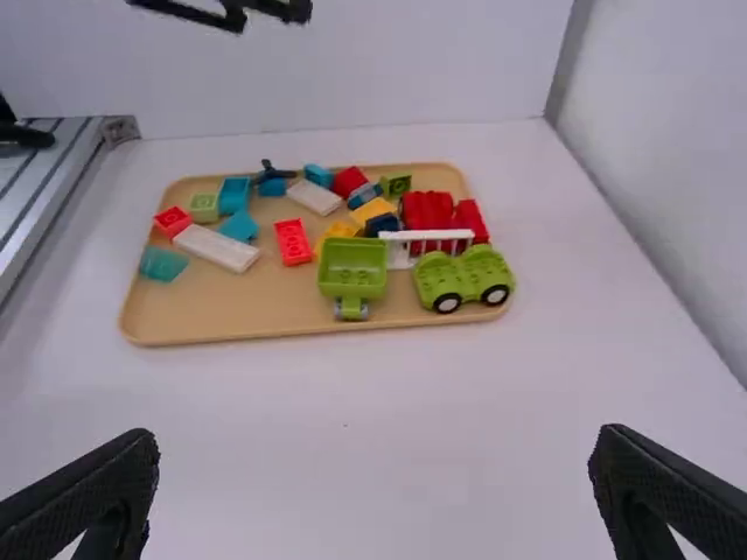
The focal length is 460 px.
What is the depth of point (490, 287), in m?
0.435
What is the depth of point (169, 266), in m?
0.477
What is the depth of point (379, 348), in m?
0.423
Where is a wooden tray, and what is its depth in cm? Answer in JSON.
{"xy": [211, 303], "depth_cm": 45.7}
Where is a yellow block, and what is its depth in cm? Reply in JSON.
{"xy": [379, 207], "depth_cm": 52.5}
